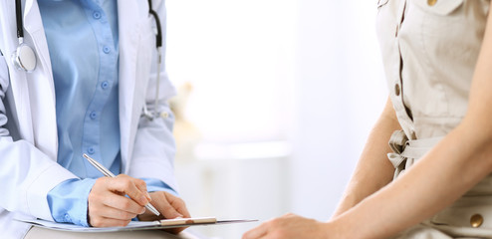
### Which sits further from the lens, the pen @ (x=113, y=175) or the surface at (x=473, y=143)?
pen @ (x=113, y=175)

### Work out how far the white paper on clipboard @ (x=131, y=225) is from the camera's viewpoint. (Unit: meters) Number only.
1.235

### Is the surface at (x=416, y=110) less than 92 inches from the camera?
Yes

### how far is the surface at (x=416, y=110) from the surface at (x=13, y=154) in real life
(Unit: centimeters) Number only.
55.1

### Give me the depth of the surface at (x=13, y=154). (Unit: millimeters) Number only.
1308

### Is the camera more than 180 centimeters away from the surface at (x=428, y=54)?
No

